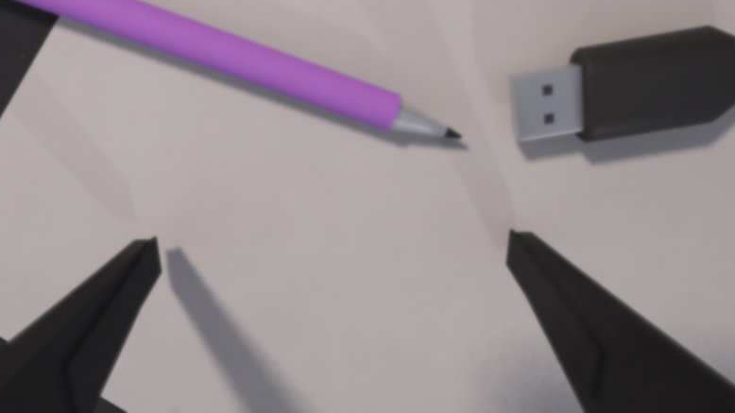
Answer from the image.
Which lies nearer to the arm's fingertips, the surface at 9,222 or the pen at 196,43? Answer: The pen at 196,43
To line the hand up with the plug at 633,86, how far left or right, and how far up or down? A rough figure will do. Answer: 2 in to the right and 1 in up
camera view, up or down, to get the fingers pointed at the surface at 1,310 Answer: Down
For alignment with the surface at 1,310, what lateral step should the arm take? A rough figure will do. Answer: 3 in to the left
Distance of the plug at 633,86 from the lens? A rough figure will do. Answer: 4 in
